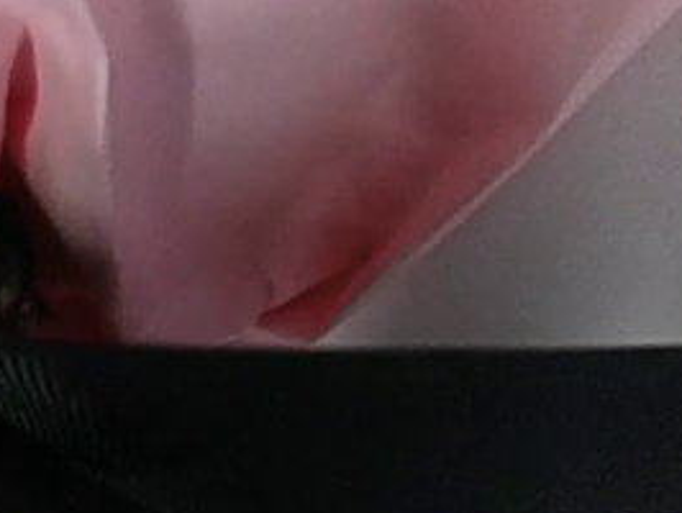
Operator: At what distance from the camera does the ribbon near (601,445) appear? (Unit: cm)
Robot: 11.3 cm, roughly.
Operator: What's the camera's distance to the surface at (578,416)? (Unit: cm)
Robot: Maybe 11.2 cm.
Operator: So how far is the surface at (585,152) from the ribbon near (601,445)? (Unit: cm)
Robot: Roughly 4.0 cm.
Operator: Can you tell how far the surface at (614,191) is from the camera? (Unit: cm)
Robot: Estimated at 11.9 cm.
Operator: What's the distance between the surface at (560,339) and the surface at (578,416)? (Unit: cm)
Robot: About 1.2 cm apart.
